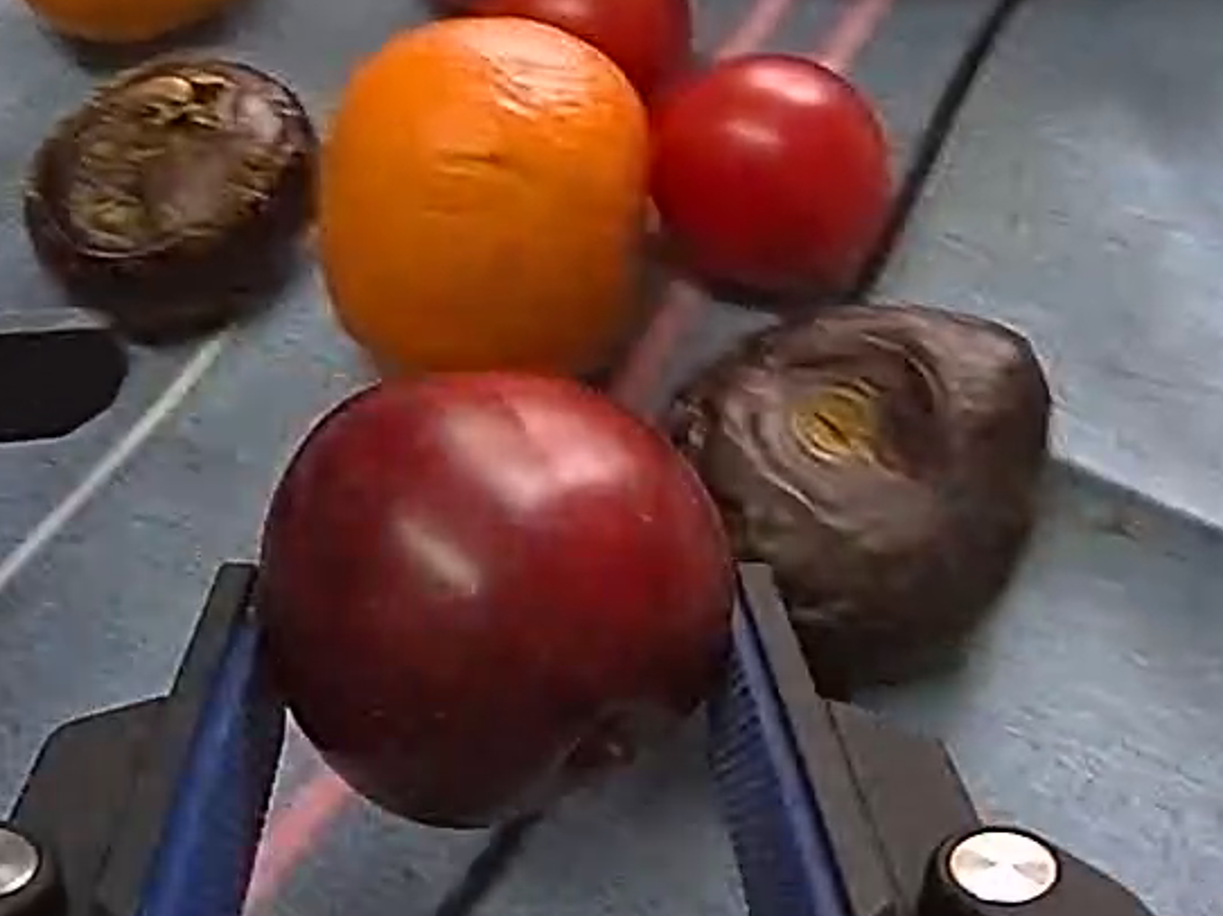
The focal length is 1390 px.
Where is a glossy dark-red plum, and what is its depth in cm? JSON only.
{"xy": [497, 592], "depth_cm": 10.0}
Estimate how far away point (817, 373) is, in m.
0.147
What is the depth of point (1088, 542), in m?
0.146
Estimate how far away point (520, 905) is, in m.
0.132
